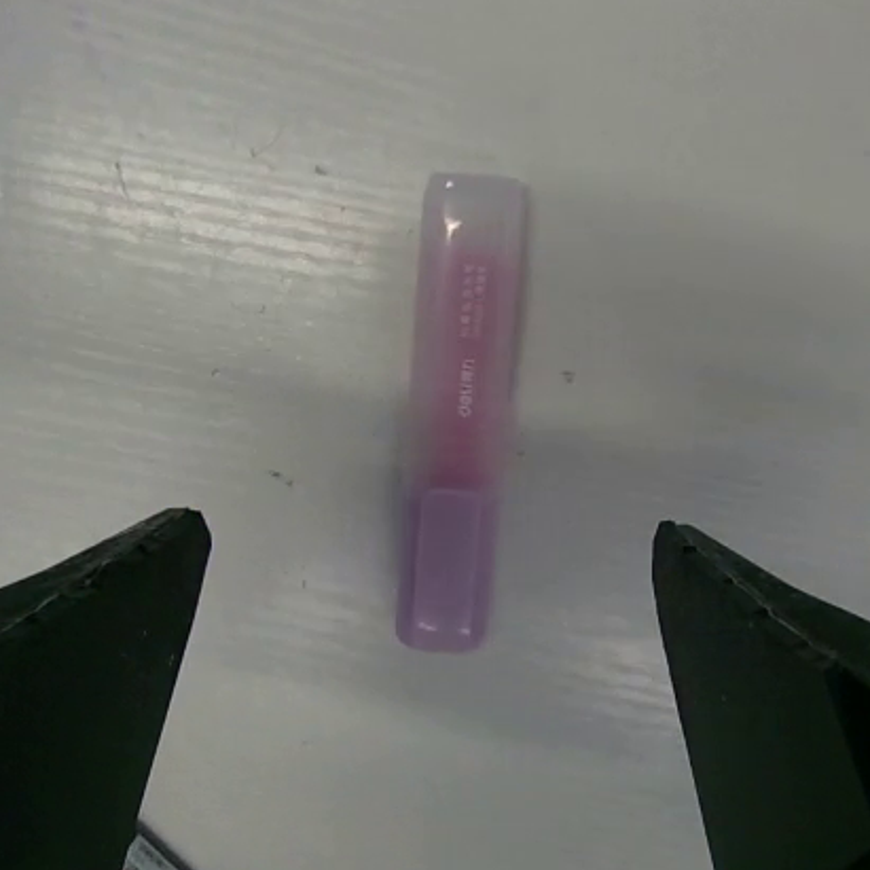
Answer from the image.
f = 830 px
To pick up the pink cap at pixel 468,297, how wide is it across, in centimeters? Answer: 2.4
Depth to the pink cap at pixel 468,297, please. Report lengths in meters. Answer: 0.198
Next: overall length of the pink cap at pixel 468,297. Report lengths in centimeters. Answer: 11.6
